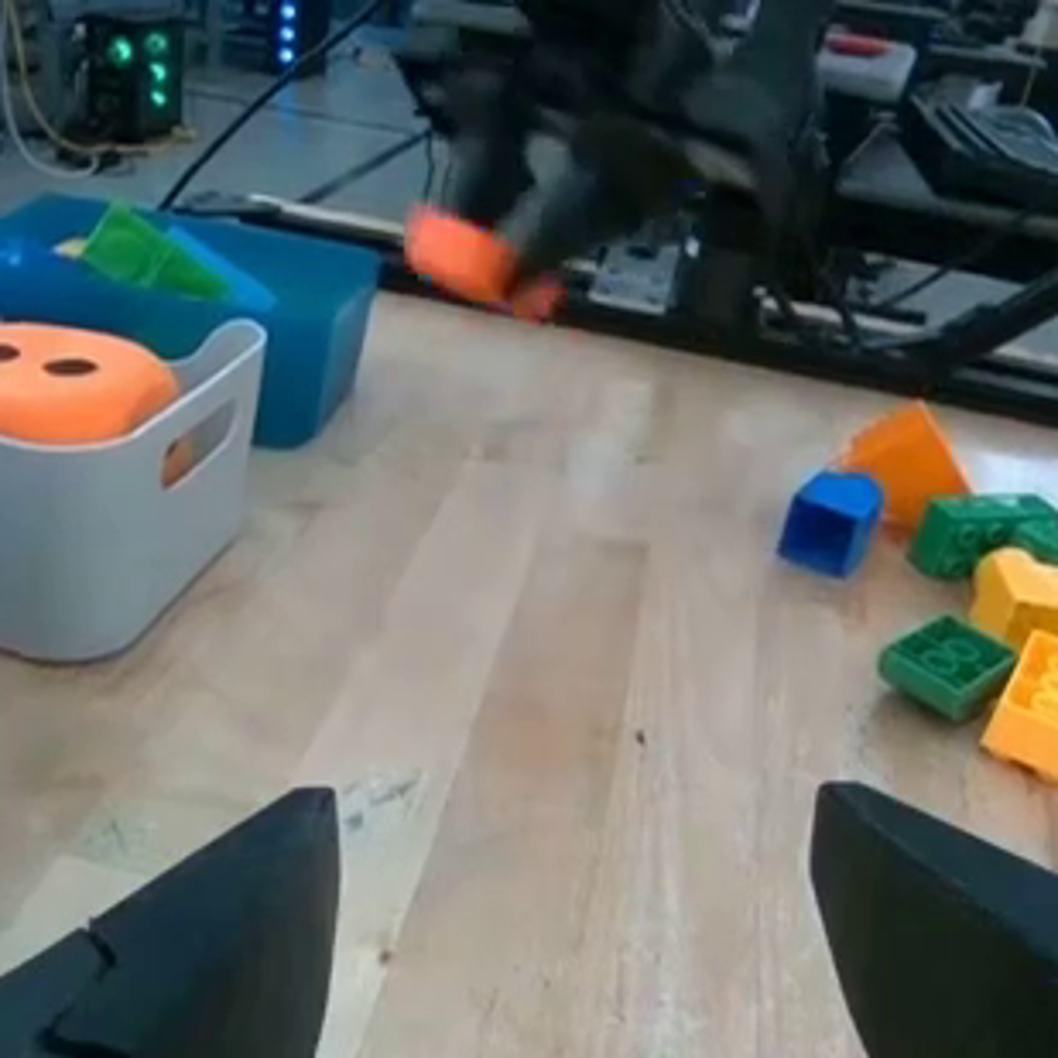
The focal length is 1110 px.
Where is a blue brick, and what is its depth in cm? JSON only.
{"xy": [837, 511], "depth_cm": 48.5}
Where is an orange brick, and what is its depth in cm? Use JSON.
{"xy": [1049, 720], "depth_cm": 38.2}
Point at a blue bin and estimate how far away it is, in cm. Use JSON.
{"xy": [42, 289], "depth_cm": 49.6}
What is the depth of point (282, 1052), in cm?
8.5
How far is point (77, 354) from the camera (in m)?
0.367
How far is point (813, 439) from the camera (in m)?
0.620
